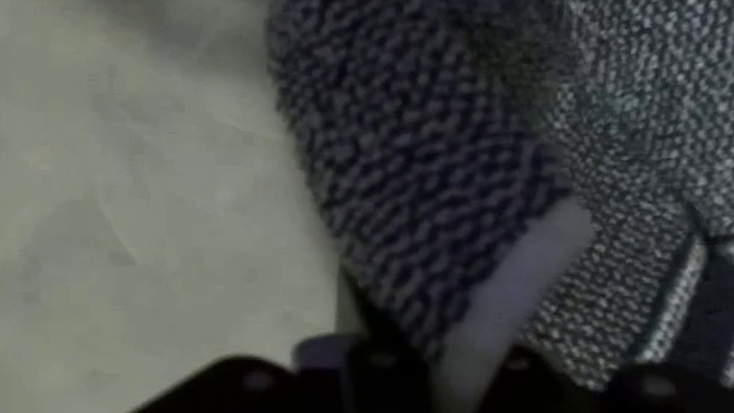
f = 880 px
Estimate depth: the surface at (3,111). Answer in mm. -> 314
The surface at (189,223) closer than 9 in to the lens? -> no
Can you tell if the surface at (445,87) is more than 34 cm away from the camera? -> no
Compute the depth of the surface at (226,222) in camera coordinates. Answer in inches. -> 12.3
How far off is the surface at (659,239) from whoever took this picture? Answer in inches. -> 9.6
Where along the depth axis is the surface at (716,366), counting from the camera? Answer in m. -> 0.241
